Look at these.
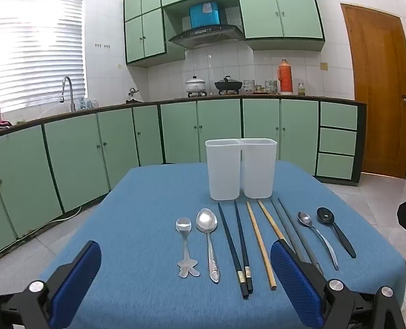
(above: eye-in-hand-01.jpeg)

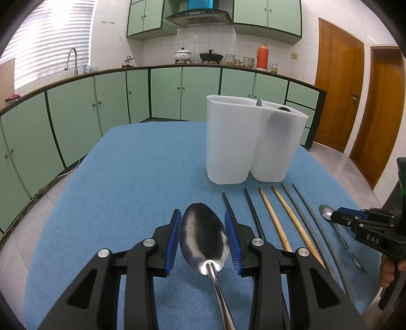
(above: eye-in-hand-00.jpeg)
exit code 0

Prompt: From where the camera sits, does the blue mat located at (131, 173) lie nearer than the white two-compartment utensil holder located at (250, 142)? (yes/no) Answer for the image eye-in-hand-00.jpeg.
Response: No.

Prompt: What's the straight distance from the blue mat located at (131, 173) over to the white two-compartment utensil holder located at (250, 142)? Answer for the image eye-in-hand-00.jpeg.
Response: About 19 cm.

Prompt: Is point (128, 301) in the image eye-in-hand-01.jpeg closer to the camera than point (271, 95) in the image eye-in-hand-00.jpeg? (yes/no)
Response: Yes.

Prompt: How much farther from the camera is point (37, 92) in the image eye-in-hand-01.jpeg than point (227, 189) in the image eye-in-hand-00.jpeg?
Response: 118 cm.

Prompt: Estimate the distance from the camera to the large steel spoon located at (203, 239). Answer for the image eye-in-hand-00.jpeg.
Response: About 10 cm.

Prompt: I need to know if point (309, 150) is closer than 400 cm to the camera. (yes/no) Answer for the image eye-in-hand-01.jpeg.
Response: Yes.

